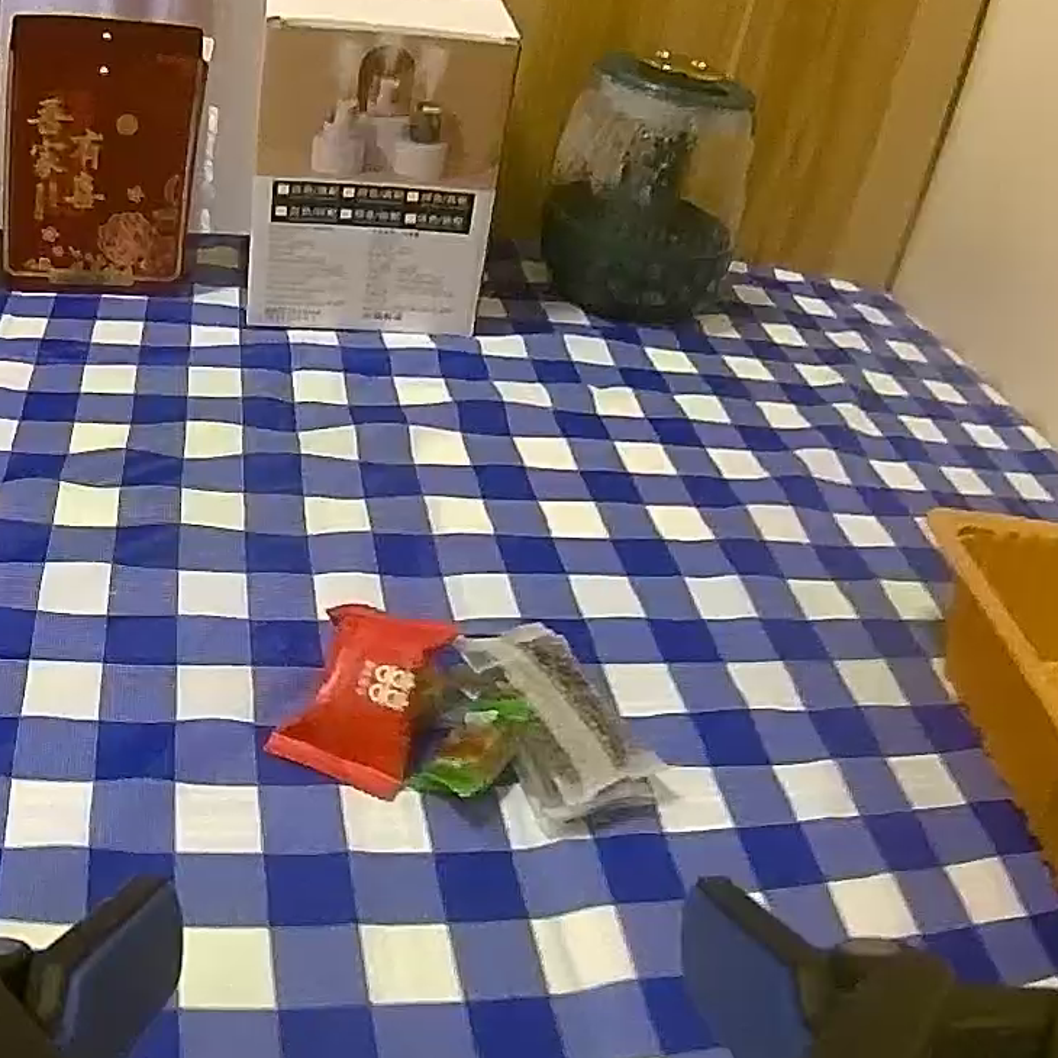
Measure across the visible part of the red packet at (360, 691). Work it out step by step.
Physical size ≈ 6.0 cm
Edge pixels: (329, 775), (389, 617)
Size in pixels = sqrt((389 - 329)^2 + (775 - 617)^2) = 169 px
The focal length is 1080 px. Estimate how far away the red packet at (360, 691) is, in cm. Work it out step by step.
Distance from the camera = focal length * physical size / size in pixels = 1080 * 6.0 / 169 = 38.3 cm
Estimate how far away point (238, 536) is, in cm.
46.0
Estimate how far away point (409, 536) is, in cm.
47.9
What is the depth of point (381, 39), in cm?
50.1
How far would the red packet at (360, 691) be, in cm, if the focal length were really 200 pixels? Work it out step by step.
Distance from the camera = focal length * physical size / size in pixels = 200 * 6.0 / 169 = 7.1 cm
